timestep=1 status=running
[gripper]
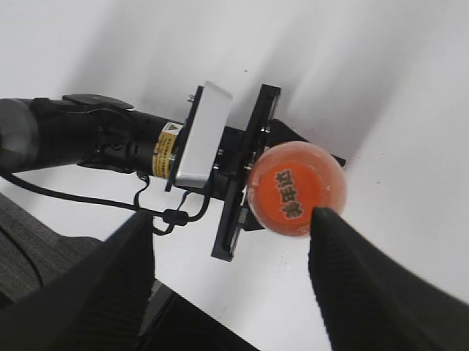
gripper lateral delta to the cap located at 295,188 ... 3 centimeters right
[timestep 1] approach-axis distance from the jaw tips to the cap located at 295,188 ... 4 centimeters
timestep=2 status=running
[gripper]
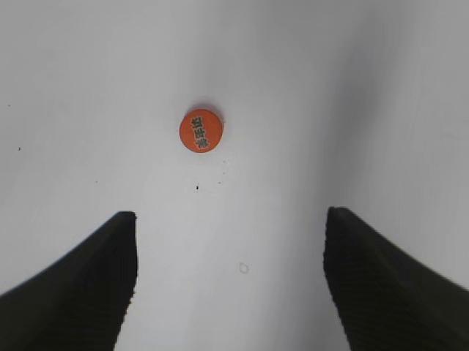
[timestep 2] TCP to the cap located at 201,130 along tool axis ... 13 centimeters
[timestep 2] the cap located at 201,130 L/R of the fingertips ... left
